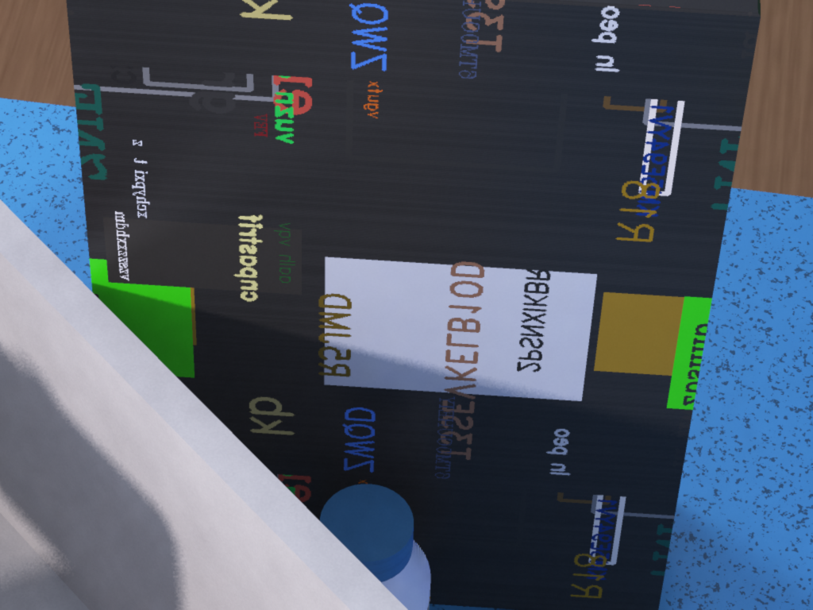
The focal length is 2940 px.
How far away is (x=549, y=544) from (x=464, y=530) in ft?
0.10

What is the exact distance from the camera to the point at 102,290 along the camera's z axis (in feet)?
2.98

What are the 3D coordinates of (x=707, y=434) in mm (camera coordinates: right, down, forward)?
(111, 48, 1086)

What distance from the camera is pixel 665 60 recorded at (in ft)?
2.67

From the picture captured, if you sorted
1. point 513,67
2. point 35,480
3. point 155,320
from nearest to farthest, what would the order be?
point 513,67
point 155,320
point 35,480

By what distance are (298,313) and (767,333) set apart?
26.7 cm

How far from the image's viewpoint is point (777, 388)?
110.0 cm

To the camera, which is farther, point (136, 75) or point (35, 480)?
point (35, 480)

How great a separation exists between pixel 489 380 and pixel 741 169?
4.038 ft

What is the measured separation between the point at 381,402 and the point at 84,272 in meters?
0.22

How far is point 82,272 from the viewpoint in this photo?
3.695ft

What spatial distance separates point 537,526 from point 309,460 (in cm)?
8.3

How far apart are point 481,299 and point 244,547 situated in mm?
106

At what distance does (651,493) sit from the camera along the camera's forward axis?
3.199 ft

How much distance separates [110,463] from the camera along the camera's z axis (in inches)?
36.63

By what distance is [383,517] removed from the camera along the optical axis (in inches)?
36.90

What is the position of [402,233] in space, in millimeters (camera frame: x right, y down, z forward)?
(-1, -21, 879)

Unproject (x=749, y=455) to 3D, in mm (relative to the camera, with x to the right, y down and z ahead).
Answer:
(126, 55, 1081)

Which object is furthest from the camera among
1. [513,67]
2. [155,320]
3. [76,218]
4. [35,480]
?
[76,218]

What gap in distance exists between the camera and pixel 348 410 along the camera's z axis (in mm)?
949

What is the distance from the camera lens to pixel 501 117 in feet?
2.74

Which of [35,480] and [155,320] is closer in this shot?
[155,320]
